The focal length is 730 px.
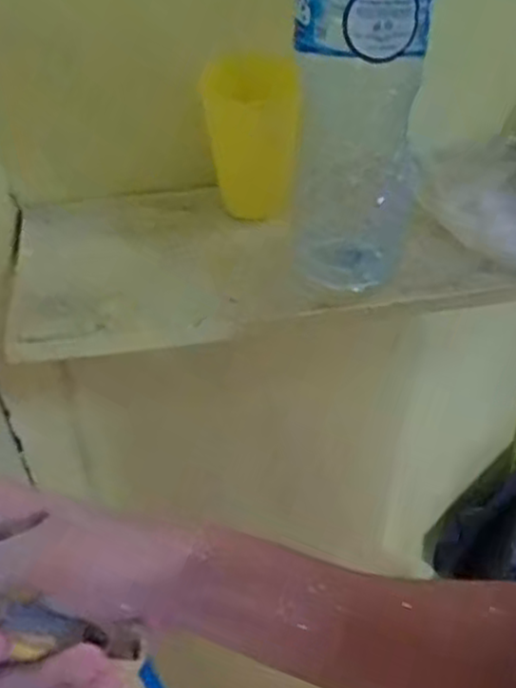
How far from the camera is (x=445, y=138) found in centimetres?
66.6

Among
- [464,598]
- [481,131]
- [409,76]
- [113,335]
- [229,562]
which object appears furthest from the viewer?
[481,131]

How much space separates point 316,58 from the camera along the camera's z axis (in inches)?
17.05

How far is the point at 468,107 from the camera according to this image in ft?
2.354

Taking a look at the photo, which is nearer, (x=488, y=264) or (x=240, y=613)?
(x=240, y=613)

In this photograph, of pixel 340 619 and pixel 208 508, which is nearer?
pixel 340 619

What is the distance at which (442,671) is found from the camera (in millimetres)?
372

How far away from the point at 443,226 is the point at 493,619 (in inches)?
12.14

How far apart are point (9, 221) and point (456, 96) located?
43.8 cm

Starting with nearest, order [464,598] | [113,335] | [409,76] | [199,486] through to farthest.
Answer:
[464,598], [409,76], [113,335], [199,486]

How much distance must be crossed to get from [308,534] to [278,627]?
2.693 feet

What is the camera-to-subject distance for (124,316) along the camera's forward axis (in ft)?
1.765

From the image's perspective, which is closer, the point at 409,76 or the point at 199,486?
the point at 409,76

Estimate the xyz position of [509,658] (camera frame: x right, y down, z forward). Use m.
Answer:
(0.128, 0.159, 0.377)

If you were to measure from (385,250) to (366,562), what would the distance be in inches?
29.47

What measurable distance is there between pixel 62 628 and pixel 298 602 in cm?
10.9

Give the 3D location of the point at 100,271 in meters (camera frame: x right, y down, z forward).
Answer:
(-0.126, -0.058, 0.589)

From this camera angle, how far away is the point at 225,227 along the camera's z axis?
618 mm

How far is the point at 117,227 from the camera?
0.628 meters

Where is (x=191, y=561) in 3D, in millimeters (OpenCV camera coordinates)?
(-29, 95, 331)

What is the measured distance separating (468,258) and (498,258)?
0.086ft

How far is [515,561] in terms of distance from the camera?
1036mm

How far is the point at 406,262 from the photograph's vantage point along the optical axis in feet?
1.825
